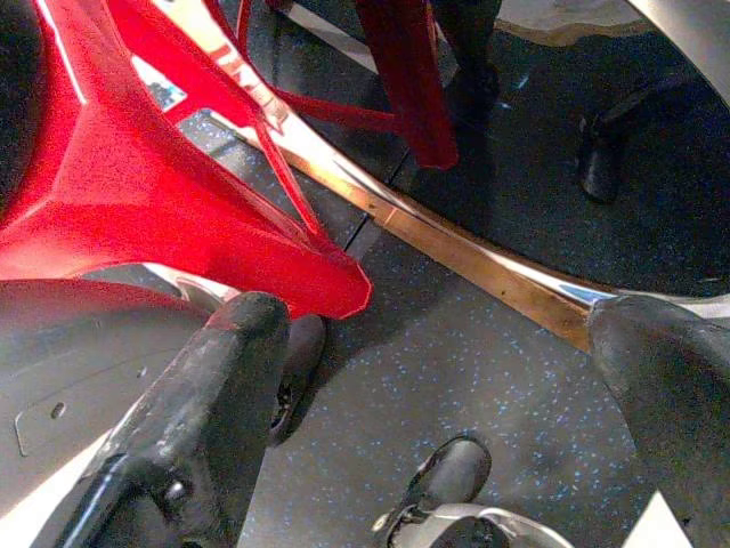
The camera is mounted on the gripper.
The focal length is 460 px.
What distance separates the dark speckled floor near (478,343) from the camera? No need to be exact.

Estimated at 24 in.

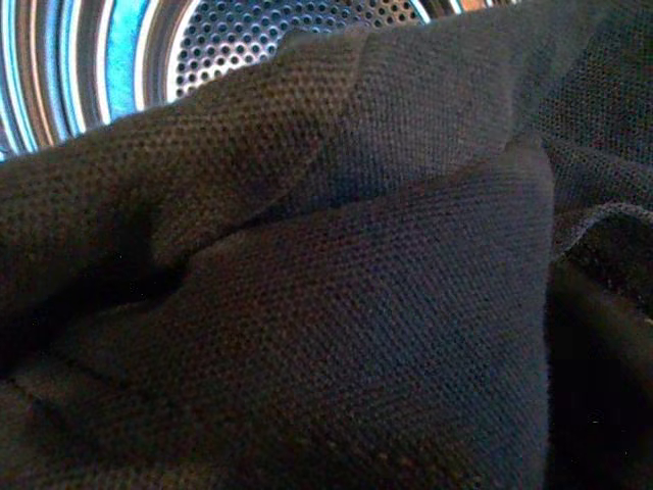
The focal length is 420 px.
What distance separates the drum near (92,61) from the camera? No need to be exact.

Estimated at 16 in.

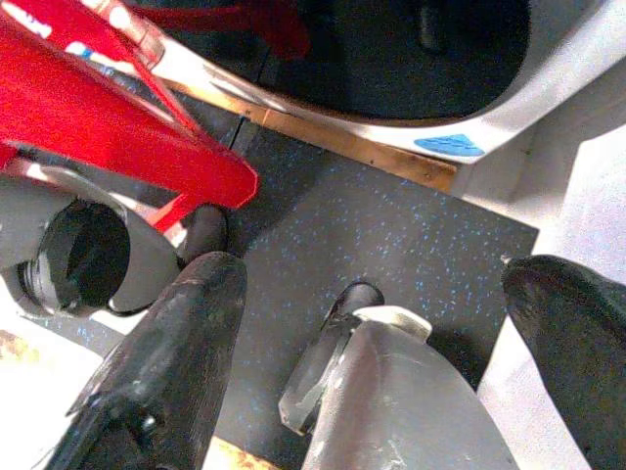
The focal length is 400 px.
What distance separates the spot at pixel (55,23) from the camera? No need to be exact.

Estimated at 22 in.

